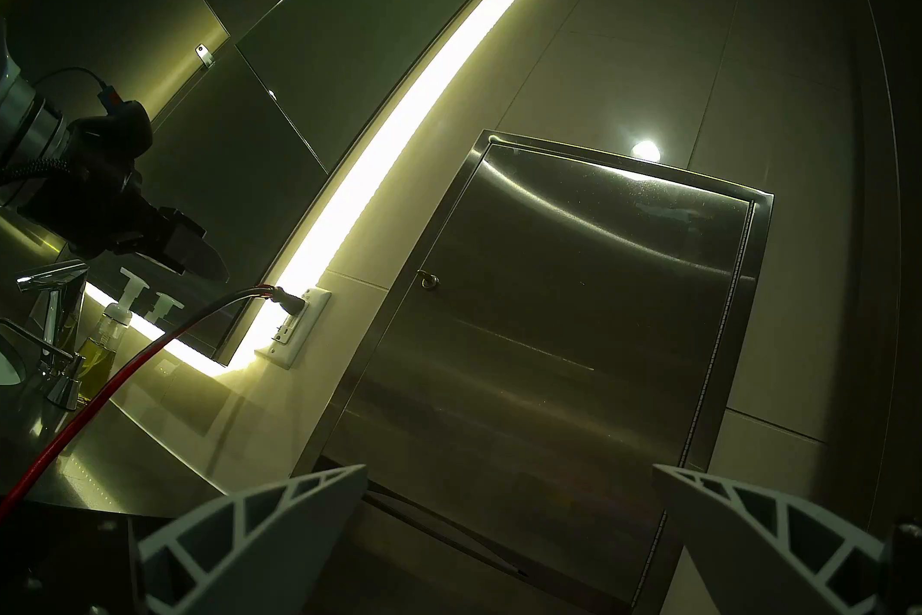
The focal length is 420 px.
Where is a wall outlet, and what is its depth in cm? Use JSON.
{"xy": [282, 351], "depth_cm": 55.5}
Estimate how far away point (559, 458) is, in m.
0.452
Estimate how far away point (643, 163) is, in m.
0.569
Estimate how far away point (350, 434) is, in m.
0.500
